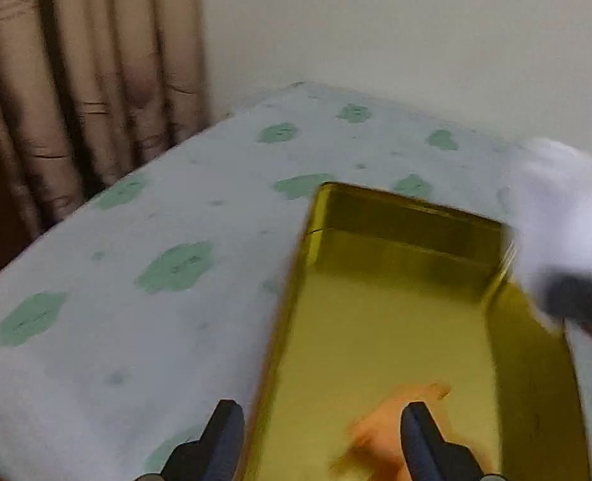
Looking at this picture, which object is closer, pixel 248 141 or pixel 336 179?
pixel 336 179

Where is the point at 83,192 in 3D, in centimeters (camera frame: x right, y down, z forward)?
(-39.0, -10.1, 64.4)

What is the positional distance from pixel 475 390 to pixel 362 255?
0.14m

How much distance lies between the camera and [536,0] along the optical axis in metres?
0.37

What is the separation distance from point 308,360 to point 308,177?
8.38 inches

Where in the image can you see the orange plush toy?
(394, 430)

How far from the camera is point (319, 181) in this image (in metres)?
0.39

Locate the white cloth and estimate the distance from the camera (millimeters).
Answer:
(569,209), 119 millimeters

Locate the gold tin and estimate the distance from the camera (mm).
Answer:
(379, 272), 298 mm

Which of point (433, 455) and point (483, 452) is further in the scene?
point (483, 452)

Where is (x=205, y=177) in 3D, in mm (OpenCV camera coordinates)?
(-91, -65, 383)

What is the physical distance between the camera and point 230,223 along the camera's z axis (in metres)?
0.33

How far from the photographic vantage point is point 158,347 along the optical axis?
232 millimetres

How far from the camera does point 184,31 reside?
0.65 meters

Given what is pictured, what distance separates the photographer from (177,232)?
31.7cm

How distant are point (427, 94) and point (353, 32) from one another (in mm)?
152

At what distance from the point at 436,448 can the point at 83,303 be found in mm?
261

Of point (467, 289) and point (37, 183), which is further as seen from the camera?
point (37, 183)

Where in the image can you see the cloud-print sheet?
[106,284]

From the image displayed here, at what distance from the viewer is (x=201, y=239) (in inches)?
12.29

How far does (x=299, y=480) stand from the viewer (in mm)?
180
